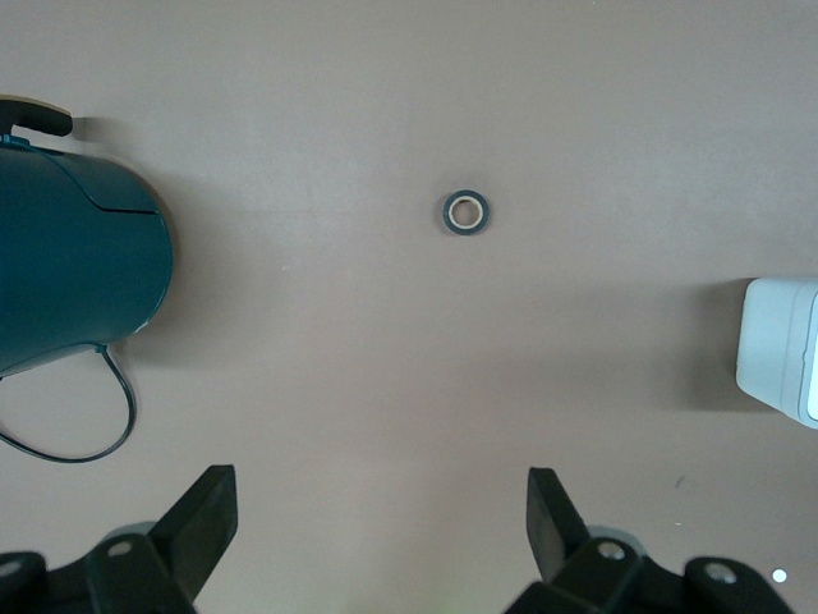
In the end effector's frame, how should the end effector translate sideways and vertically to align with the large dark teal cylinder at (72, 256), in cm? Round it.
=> left by 30 centimeters; up by 9 centimeters
